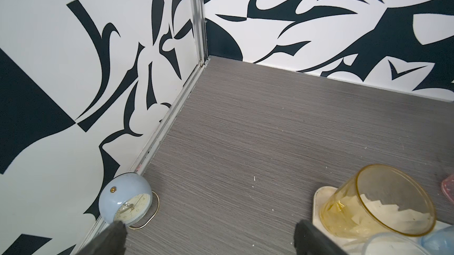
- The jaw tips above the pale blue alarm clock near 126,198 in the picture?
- No
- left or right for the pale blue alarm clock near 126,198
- Left
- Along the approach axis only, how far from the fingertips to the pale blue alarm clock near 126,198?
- 153 mm
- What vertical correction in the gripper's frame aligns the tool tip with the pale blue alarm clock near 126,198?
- Down: 136 mm
